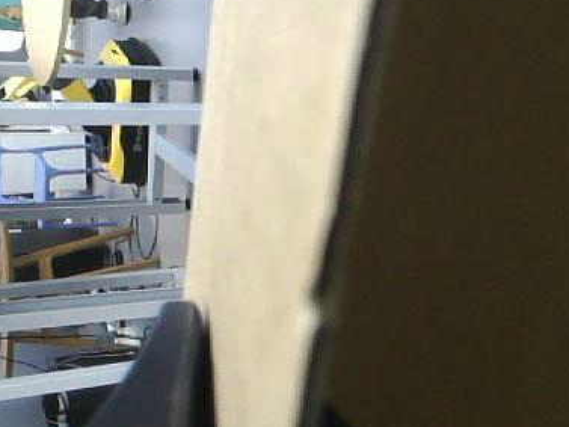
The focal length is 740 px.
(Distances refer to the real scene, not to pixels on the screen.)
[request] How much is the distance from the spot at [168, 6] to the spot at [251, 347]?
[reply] Roughly 3.24 meters
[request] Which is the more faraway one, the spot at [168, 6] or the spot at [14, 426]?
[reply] The spot at [168, 6]
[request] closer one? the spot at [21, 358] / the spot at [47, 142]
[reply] The spot at [21, 358]
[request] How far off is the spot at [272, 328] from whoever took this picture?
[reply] Roughly 0.08 meters
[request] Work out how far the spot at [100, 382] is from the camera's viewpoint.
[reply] Roughly 2.05 meters
